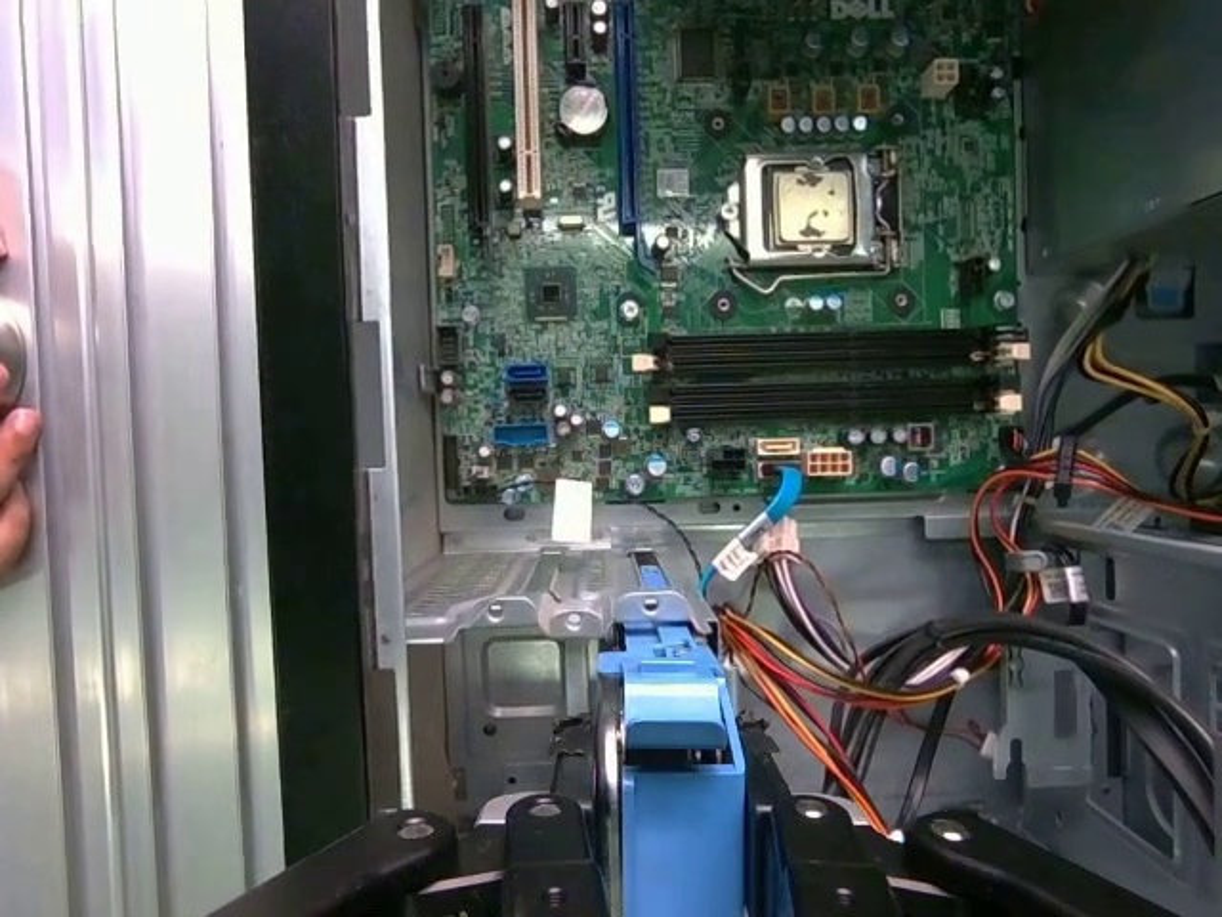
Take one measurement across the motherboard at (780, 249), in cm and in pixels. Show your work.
Actual size ~ 24.9 cm
Edges: (433, 251), (1017, 248)
Size in pixels = sqrt((1017 - 433)**2 + (251 - 248)**2) = 584 px
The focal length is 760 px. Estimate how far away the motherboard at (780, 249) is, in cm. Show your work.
Distance = focal length * actual size / size in pixels = 760 * 24.9 / 584 = 32.4 cm
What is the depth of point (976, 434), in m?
0.324
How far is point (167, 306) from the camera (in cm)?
33.4
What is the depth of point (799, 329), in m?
0.320
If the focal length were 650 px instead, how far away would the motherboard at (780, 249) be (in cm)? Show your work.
Distance = focal length * actual size / size in pixels = 650 * 24.9 / 584 = 27.7 cm
